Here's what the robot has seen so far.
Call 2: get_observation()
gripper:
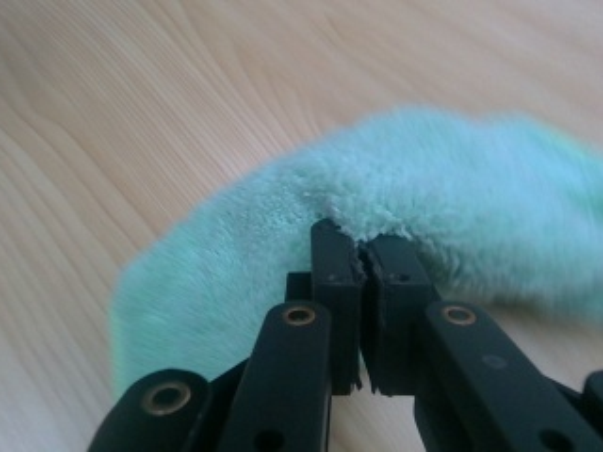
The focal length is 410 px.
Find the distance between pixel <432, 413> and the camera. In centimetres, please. 7.0
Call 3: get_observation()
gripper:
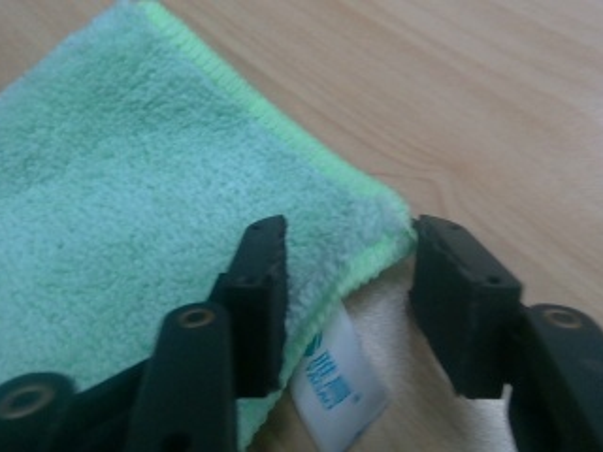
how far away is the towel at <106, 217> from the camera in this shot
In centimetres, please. 10.4
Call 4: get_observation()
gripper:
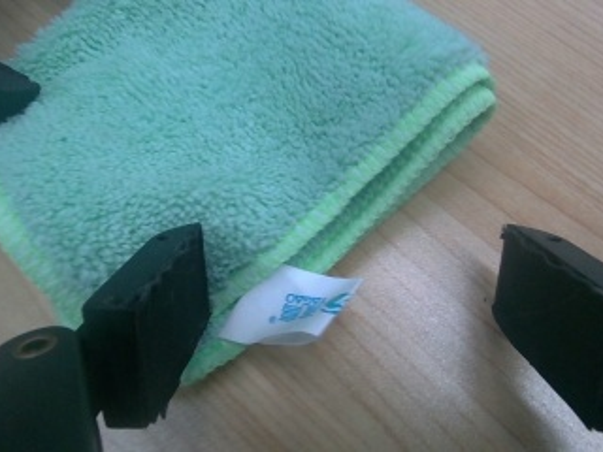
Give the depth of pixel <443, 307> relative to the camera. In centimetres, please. 10.6
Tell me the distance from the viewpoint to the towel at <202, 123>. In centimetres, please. 10.1
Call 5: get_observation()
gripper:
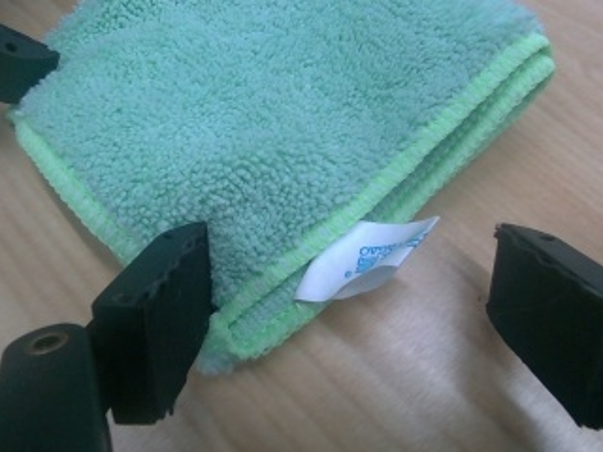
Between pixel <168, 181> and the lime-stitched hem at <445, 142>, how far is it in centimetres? 6.4
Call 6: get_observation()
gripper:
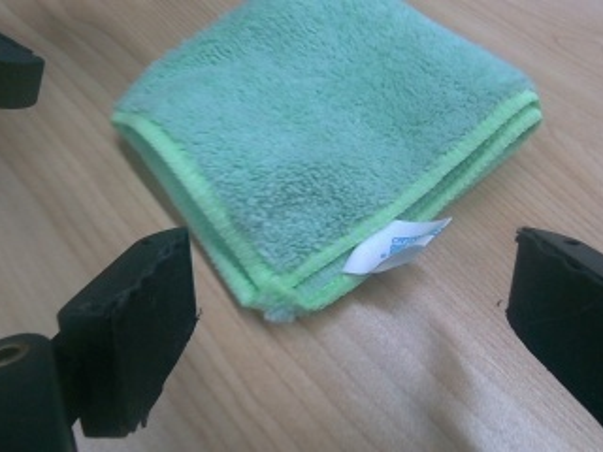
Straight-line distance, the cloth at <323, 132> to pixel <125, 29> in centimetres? 14.5
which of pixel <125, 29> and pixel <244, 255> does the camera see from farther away pixel <125, 29>
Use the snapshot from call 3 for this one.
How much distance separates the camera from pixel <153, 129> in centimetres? 11.8
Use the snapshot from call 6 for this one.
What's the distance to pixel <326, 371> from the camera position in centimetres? 13.0
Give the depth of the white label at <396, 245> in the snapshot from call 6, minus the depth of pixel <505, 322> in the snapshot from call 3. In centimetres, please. 5.8
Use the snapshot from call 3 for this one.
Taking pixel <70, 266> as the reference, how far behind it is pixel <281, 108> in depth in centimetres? 3.8
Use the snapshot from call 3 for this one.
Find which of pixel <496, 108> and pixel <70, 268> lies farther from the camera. pixel <496, 108>
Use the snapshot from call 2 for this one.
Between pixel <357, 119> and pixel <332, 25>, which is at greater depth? pixel <332, 25>
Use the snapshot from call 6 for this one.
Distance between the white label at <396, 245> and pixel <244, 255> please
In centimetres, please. 4.8
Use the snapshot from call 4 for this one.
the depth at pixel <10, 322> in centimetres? 12.0
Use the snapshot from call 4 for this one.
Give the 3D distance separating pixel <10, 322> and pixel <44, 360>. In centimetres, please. 7.9
